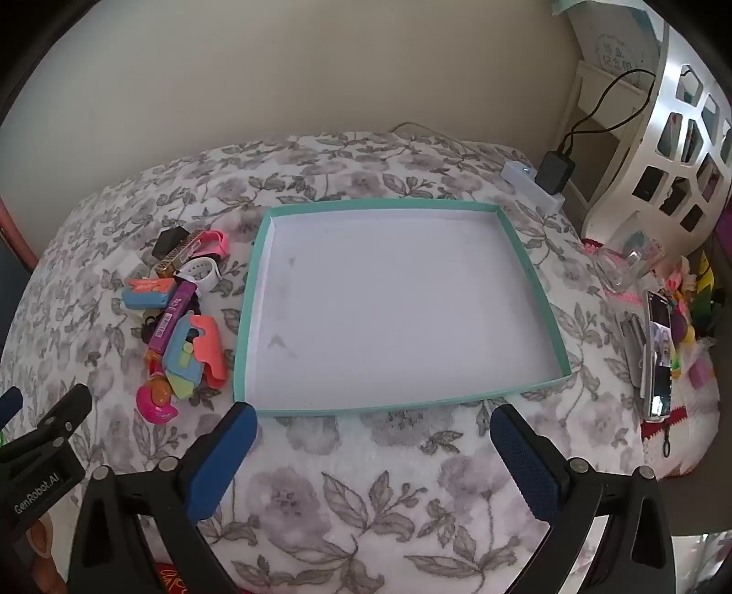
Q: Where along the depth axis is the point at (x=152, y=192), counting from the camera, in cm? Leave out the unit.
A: 40
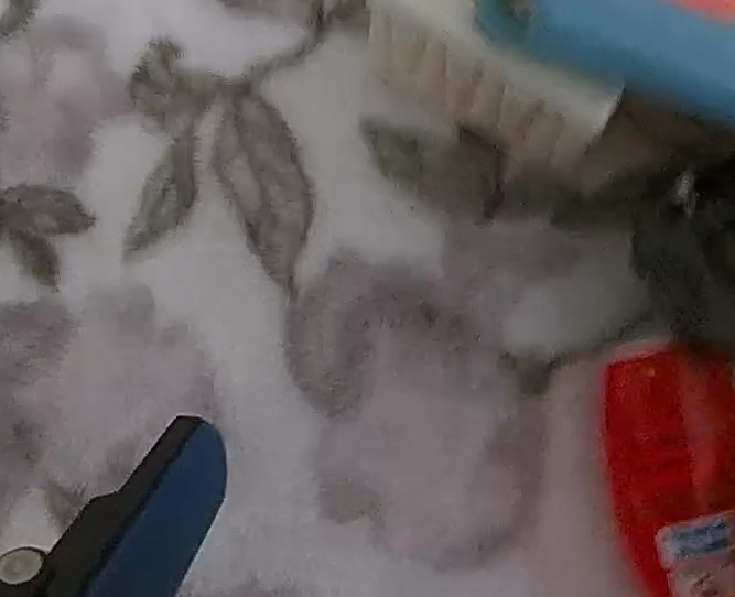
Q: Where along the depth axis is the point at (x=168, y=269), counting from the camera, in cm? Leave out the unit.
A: 13
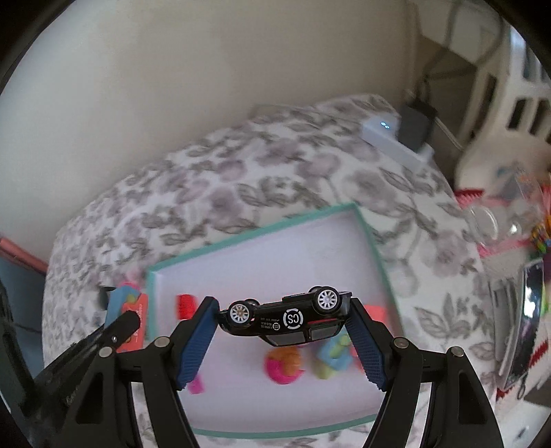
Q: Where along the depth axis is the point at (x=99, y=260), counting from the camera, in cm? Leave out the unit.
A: 35
